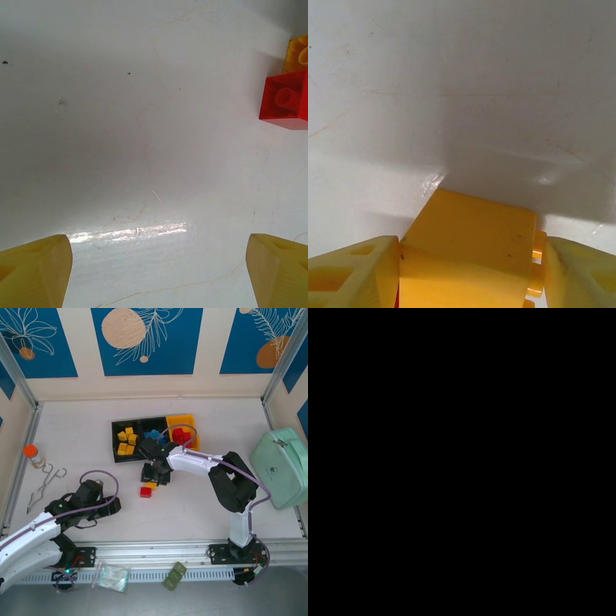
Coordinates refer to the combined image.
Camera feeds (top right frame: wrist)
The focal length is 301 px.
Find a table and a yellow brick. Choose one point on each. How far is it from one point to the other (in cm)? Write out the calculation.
Table: at (454, 53), depth ≈ 9.4 cm
Yellow brick: at (469, 239), depth ≈ 9.3 cm
Offset in the image plane ≈ 5.8 cm
Depth offset = 9.4 − 9.3 = 0.1 cm
Straight-line distance = √(offset in the image plane² + depth offset²) = √(5.8² + 0.1²) = 5.8 cm
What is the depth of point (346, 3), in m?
0.098
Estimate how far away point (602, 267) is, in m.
0.072
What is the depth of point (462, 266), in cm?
8.5
